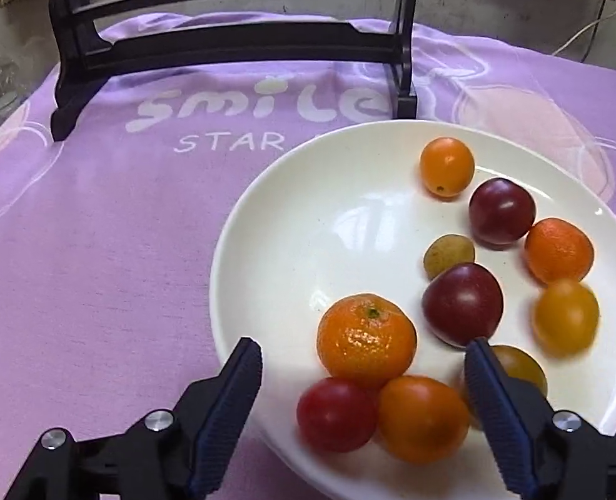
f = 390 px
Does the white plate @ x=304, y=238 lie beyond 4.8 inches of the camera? Yep
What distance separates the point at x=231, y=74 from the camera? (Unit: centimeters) 35.8
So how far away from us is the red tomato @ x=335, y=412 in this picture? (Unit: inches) 5.3
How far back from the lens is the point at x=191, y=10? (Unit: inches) 33.0
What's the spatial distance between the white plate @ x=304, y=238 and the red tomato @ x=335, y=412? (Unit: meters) 0.111
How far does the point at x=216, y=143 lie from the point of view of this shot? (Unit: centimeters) 28.3
